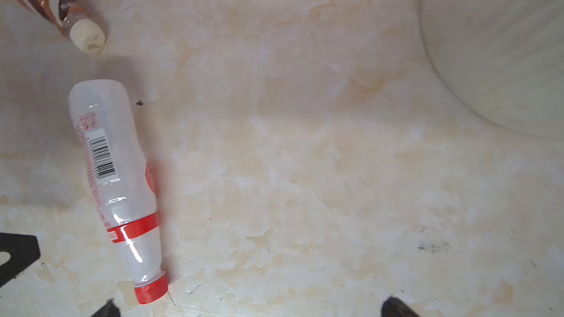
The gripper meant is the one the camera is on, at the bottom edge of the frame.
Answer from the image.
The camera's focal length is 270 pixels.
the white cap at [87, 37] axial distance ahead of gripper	10.3 inches
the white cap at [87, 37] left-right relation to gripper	left
